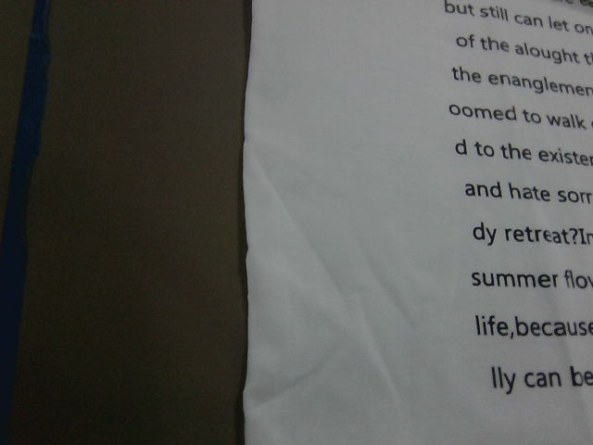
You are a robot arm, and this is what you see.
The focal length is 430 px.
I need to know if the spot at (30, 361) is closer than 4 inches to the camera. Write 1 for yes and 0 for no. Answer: 0
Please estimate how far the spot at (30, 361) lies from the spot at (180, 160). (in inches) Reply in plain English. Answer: I get 3.8 inches.
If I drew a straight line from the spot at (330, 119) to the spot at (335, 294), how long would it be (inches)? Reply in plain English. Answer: Roughly 3.4 inches in a straight line.
